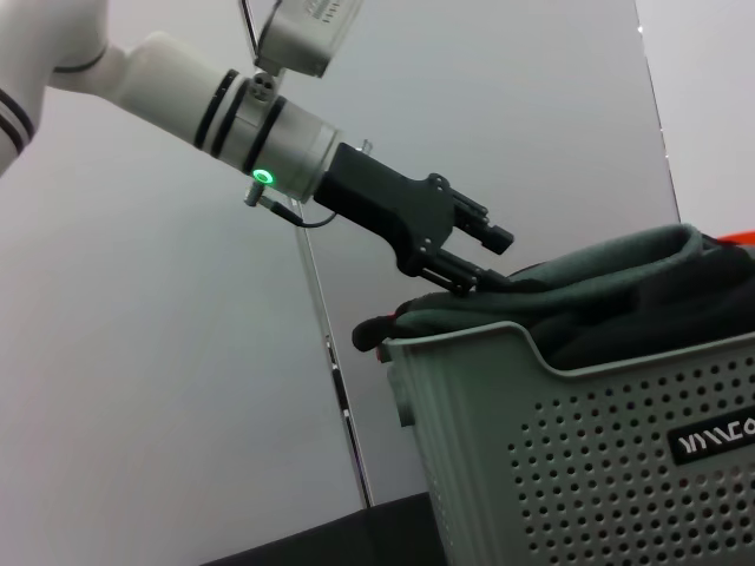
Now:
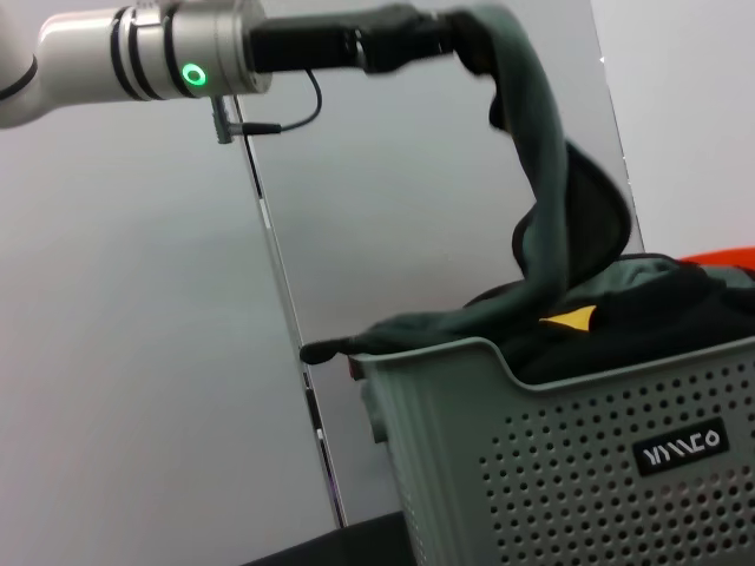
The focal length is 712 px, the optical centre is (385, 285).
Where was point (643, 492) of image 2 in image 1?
[677, 481]
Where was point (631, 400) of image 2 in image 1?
[667, 386]
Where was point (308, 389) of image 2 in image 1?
[334, 369]
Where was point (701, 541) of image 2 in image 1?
[736, 532]
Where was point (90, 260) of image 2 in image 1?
[117, 238]
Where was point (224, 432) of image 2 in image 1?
[251, 410]
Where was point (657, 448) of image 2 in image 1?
[693, 436]
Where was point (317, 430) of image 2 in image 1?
[344, 411]
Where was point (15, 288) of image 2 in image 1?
[44, 266]
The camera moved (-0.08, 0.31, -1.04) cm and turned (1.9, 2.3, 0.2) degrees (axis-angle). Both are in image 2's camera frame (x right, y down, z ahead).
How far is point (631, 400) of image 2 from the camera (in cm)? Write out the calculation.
Match in image 1: (667, 386)
Lens distortion: small
Corrected for the turn = (667, 386) rotated by (-1.9, -2.3, -0.2) degrees = (636, 408)
Shift in y = 408 - 400 = 8 px, too small to triangulate
Estimated depth ≈ 42.4 cm
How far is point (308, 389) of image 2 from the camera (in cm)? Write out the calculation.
Match in image 1: (334, 369)
Lens distortion: small
Corrected for the turn = (334, 369) rotated by (-1.9, -2.3, -0.2) degrees = (305, 394)
Shift in y = 394 - 389 = 5 px, too small to triangulate
Estimated depth ≈ 71.1 cm
